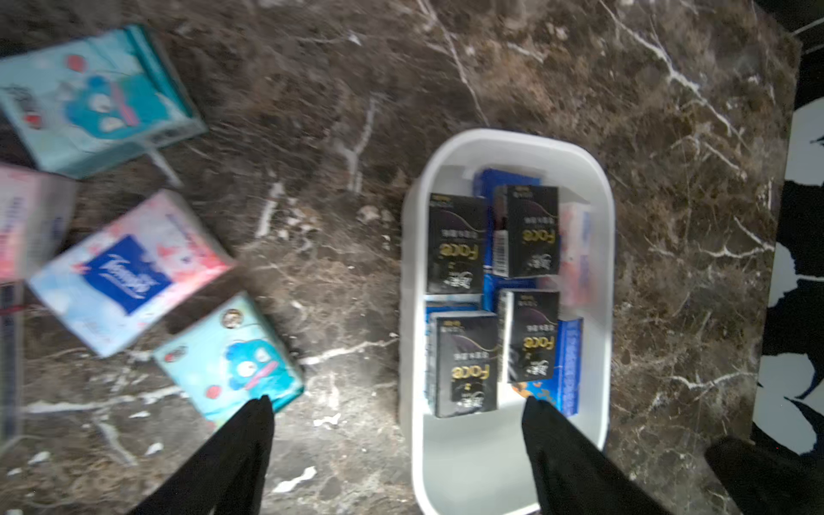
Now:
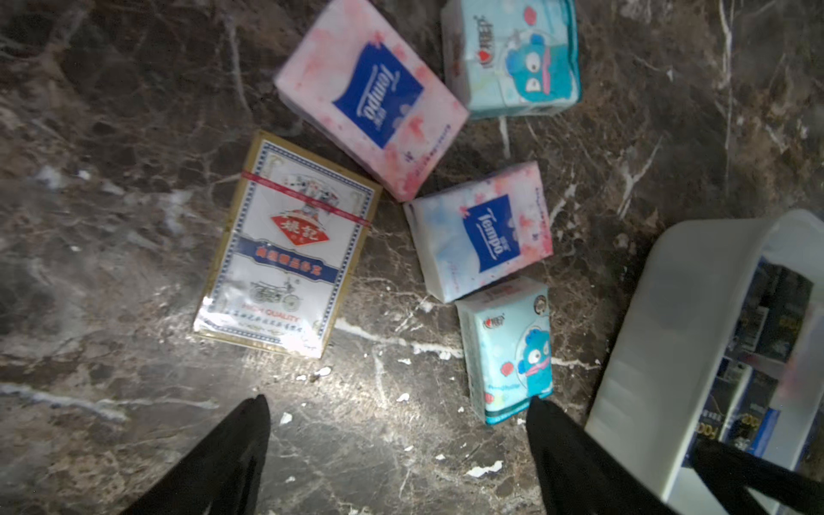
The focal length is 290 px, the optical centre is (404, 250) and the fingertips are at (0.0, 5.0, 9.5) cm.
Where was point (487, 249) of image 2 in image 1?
[125, 293]
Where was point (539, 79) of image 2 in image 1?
[117, 115]
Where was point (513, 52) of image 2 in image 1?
[69, 103]
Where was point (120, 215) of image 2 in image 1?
out of view
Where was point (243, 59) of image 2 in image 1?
out of view
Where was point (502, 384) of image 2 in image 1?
[216, 407]
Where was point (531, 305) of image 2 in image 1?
[218, 323]
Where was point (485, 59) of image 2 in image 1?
[36, 122]
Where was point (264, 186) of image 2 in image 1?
out of view
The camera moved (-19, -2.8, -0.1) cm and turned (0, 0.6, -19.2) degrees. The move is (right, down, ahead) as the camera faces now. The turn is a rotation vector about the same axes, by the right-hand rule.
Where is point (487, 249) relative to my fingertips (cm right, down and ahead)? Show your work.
Match in image 1: (125, 293)
Lens distortion: small
Without the rotation = (125, 293) rotated by (0, -0.6, 19.2) degrees = (121, 198)
Disparity in x = 121 - 487 = -366 px
Pixels from centre = 121 - 404 = -283 px
Depth = (focal length * move right - pixels from centre * move ahead) / disparity = (290 * (-19) - (-283) * (-0.1)) / (-366) = (-5510 - 28.3) / (-366) = -5538.3 / (-366) = 15.1 cm
Right of the camera = (x - centre x) * depth / focal length = (487 - 404) * 15.1 / 290 = 4.3 cm
Down from the camera = (y - centre y) * depth / focal length = (249 - 250) * 15.1 / 290 = -0.1 cm
Offset = (right, down, depth) - fingertips = (4.3, -0.1, 15.1) - (0.0, 5.0, 9.5) = (4.3, -5.1, 5.6) cm
Is that point where the fingertips would close? no
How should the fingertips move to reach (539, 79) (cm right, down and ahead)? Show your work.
Match in image 1: (117, 115)
Lens distortion: small
Without the rotation = (117, 115) rotated by (0, -0.6, 19.2) degrees = (172, 26)
Disparity in x = 172 - 539 = -367 px
Pixels from centre = 172 - 404 = -232 px
Depth = (focal length * move right - pixels from centre * move ahead) / disparity = (290 * (-19) - (-232) * (-0.1)) / (-367) = (-5510 - 23.2) / (-367) = -5533.2 / (-367) = 15.1 cm
Right of the camera: about 7.1 cm
Down from the camera: about -8.4 cm
Offset = (right, down, depth) - fingertips = (7.1, -8.4, 15.1) - (0.0, 5.0, 9.5) = (7.1, -13.4, 5.6) cm
Is that point where the fingertips would close? no
